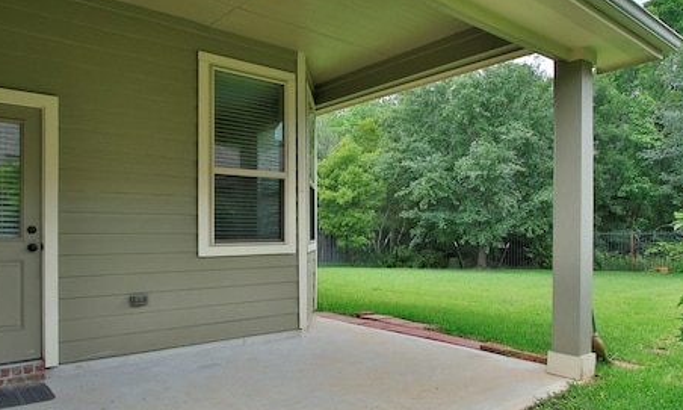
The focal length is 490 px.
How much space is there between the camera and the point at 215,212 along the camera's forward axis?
4089 millimetres

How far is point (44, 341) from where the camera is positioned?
311cm

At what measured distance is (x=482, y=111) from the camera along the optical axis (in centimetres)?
1612

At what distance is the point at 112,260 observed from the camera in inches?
136

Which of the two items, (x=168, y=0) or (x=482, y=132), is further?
(x=482, y=132)

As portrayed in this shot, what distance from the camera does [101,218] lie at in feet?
11.2

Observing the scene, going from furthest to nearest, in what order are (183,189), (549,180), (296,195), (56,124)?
1. (549,180)
2. (296,195)
3. (183,189)
4. (56,124)

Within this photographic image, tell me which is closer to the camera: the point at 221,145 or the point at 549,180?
the point at 221,145

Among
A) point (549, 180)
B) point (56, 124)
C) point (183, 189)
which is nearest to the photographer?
point (56, 124)

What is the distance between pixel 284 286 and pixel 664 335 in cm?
389

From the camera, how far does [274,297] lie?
4.45 meters

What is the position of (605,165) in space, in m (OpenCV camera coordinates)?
(8.07, -1.18, 16.03)

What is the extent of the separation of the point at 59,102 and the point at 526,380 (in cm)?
377

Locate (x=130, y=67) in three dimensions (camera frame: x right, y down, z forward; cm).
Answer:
(-161, -105, 363)

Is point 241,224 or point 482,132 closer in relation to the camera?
point 241,224

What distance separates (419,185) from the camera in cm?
1611

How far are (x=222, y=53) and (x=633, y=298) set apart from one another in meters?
7.25

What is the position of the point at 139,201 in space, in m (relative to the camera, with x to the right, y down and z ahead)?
(-1.56, -0.02, 3.63)

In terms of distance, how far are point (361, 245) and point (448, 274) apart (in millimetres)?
5316

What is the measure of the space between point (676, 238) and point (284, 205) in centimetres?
1253

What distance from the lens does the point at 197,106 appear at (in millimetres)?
3990

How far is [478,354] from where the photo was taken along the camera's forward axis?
412 cm

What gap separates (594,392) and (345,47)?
3458 mm
